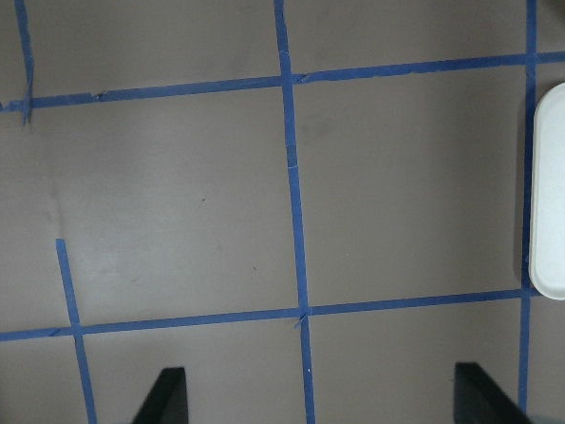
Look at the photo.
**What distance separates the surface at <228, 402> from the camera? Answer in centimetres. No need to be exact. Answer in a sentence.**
From the viewpoint of this photo, the surface at <228, 402> is 49 cm away.

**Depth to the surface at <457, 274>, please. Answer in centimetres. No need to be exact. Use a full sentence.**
The distance from the camera to the surface at <457, 274> comes out to 46 cm.

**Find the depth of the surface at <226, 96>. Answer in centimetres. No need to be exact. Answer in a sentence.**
From the look of it, the surface at <226, 96> is 43 cm from the camera.

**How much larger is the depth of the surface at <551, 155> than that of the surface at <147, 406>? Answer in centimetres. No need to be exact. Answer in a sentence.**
Compared with the surface at <147, 406>, the surface at <551, 155> is farther from the lens by 32 cm.

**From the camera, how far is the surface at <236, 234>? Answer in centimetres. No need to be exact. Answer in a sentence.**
Measured from the camera, the surface at <236, 234> is 46 cm away.

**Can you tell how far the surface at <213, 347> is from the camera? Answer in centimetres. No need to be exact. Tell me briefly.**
The surface at <213, 347> is at a depth of 48 cm.

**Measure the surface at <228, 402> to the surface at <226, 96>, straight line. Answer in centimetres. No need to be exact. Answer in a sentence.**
A string stretched from the surface at <228, 402> to the surface at <226, 96> would measure 33 cm.

